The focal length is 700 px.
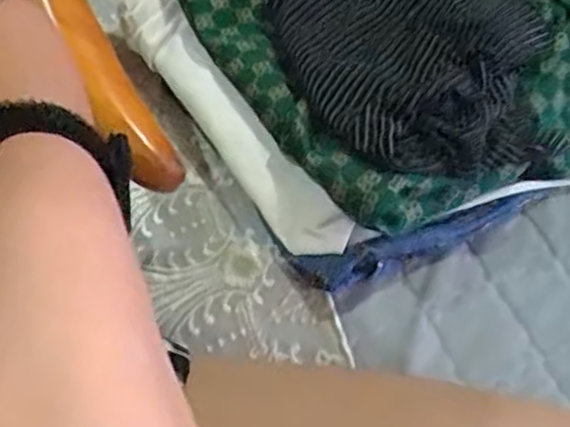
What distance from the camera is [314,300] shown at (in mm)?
422

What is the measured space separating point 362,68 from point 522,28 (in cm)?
9.8

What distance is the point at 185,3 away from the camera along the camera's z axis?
0.481 metres

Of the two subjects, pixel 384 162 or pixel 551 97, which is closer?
pixel 384 162

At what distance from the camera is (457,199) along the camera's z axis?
0.409 m

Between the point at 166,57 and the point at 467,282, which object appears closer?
the point at 467,282

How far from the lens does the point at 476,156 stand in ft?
1.291

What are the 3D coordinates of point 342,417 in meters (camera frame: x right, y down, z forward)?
(0.021, 0.077, 0.270)

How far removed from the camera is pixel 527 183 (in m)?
0.463

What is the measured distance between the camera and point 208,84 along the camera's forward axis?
0.472 metres

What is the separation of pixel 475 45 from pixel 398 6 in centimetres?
7.1

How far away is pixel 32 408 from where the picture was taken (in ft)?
0.354

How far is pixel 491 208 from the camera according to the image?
1.484 feet

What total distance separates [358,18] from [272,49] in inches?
2.46

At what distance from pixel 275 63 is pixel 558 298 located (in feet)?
0.742

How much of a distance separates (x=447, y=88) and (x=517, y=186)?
0.096m

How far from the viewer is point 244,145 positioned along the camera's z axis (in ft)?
1.502

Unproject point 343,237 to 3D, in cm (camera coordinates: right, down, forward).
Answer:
(3.4, 1.4, 41.5)

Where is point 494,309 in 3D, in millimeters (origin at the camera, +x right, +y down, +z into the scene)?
(123, 57, 424)

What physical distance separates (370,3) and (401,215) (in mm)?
171

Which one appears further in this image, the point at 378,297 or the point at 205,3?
the point at 205,3

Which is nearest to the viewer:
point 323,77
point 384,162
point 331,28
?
point 384,162

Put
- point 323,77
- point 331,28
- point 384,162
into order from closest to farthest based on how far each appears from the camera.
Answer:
point 384,162 < point 323,77 < point 331,28
